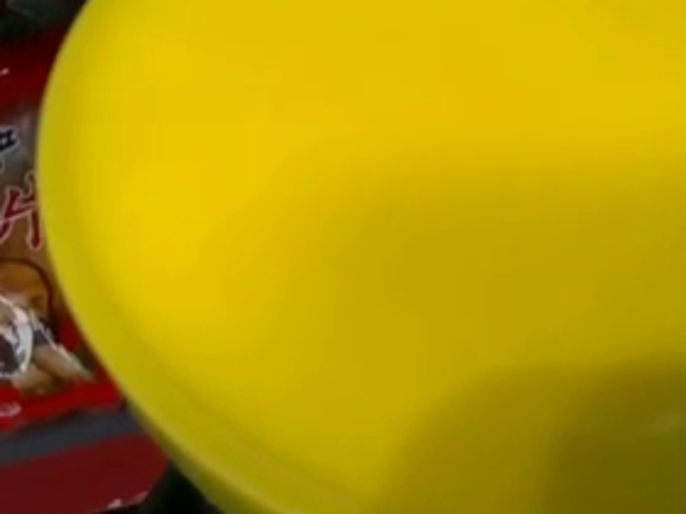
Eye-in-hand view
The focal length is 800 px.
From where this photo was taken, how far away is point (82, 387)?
18.0 inches
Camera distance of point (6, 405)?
18.6 inches
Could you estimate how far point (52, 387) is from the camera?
18.2 inches
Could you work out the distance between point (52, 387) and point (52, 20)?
10.8 inches
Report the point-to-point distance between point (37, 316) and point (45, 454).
3.0 inches
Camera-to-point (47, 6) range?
23.6 inches
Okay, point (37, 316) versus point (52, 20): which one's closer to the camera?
Point (37, 316)
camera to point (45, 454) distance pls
17.8 inches
